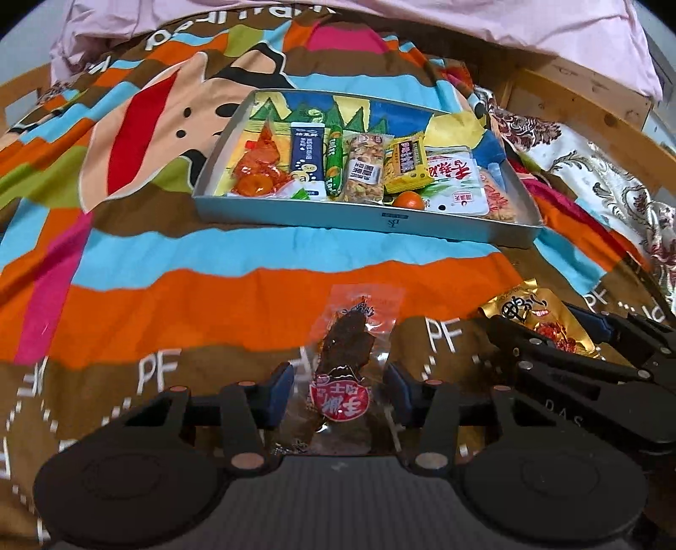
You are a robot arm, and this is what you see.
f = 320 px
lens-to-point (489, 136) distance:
37.7 cm.
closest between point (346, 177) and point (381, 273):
Point (381, 273).
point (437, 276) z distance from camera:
25.1 cm.
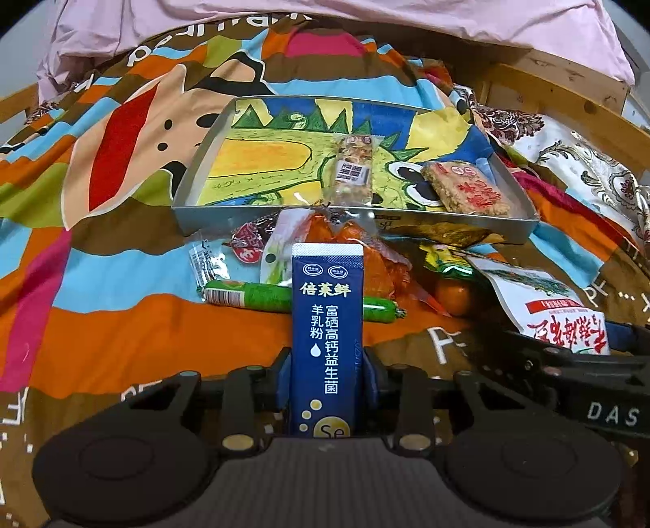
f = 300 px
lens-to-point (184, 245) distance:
23.9 cm.
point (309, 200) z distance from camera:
28.7 cm.
